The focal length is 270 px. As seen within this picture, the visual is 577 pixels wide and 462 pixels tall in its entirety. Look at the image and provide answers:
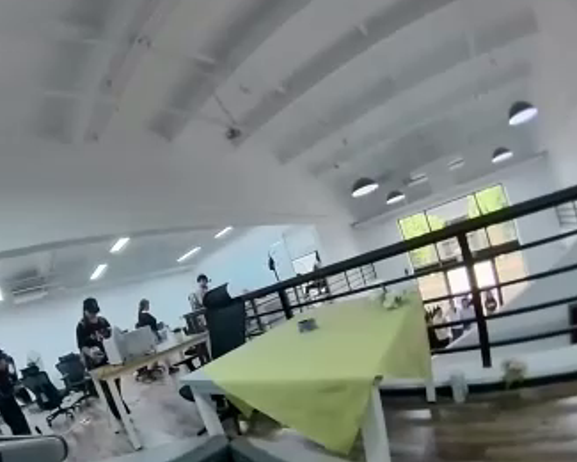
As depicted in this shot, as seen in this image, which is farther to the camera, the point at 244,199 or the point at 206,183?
the point at 244,199

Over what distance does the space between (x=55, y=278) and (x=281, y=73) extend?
644.9 cm

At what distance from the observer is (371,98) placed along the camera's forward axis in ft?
15.960

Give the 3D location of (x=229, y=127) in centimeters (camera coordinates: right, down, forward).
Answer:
(-65.0, -125.3, 319.9)

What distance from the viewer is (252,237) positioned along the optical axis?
22.084ft

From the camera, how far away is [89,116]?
8.004 ft

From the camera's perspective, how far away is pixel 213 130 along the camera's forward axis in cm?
437.9

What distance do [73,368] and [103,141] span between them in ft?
12.294

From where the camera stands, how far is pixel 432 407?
4.369 ft

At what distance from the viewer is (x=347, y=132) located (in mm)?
5699

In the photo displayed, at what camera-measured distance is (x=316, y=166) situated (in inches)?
265.20

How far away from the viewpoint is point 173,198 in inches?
138.30

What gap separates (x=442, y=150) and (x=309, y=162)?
3.158 meters

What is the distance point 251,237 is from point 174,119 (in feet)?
12.007

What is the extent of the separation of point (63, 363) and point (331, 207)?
7085 mm

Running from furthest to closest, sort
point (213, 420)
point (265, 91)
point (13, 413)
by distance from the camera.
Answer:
point (265, 91), point (13, 413), point (213, 420)

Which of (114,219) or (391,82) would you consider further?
(391,82)

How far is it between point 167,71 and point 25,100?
1.549m

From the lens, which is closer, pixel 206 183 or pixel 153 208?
pixel 153 208

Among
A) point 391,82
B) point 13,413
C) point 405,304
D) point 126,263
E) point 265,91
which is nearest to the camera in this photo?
point 405,304

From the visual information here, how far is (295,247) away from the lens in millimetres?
6707

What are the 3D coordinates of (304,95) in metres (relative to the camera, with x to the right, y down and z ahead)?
(0.301, -2.162, 4.358)

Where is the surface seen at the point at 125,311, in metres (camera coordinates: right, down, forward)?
(-3.855, 1.772, 5.378)
